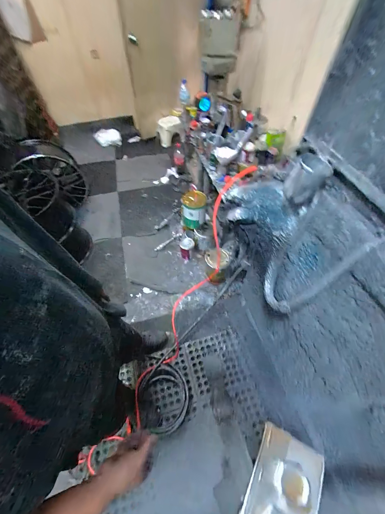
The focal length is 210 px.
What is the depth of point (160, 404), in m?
1.12
